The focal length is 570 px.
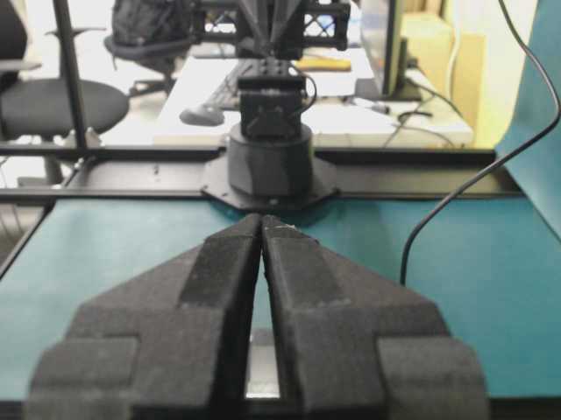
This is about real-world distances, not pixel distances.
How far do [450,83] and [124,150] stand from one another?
172.6 centimetres

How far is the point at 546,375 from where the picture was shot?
523 millimetres

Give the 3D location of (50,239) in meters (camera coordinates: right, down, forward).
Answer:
(-0.273, 0.026, 0.686)

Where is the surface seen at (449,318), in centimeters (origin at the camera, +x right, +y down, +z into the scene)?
(17.8, 10.4, 58.6)

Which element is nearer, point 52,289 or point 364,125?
point 52,289

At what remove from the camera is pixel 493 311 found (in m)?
0.598

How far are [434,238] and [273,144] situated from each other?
23.7cm

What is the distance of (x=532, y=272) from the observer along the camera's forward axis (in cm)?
66.2

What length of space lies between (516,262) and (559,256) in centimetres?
5.9

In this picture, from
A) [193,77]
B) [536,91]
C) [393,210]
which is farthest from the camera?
[193,77]

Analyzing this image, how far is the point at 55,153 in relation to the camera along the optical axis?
906 millimetres

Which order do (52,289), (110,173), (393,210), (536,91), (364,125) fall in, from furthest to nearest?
(364,125) → (110,173) → (393,210) → (536,91) → (52,289)

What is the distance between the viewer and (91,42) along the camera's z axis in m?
3.018

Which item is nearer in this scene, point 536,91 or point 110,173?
point 536,91

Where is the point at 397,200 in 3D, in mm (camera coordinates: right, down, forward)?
(169, -24, 798)

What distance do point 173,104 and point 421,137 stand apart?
19.55 inches

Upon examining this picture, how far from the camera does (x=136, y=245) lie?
680mm

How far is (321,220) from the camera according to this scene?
2.443 ft

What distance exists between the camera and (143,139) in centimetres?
257.8

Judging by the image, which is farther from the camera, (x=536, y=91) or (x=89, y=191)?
(x=89, y=191)

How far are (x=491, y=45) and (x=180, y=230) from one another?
1.780 meters

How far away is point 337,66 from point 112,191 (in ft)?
2.616

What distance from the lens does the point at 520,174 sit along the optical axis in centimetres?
77.8
